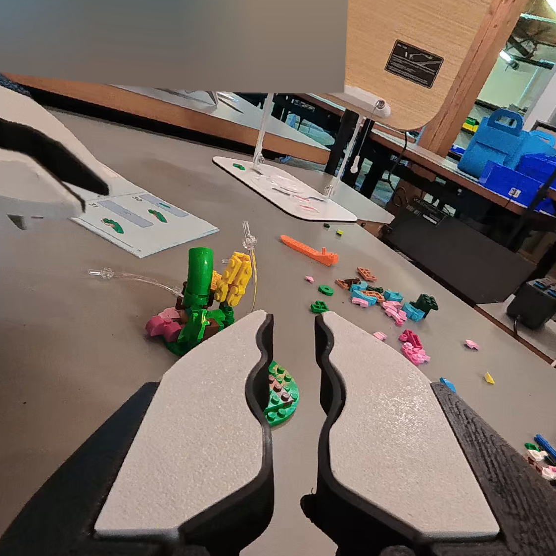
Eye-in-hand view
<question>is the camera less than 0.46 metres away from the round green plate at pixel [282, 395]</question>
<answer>yes</answer>
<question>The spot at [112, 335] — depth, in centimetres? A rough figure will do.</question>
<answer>24</answer>
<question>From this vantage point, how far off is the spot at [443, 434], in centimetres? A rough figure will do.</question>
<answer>8</answer>
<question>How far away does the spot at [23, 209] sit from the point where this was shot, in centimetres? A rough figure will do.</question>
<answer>15</answer>
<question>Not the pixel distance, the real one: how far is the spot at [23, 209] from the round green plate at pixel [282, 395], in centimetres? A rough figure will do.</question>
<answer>16</answer>
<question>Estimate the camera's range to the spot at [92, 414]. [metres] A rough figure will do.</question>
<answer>0.19</answer>
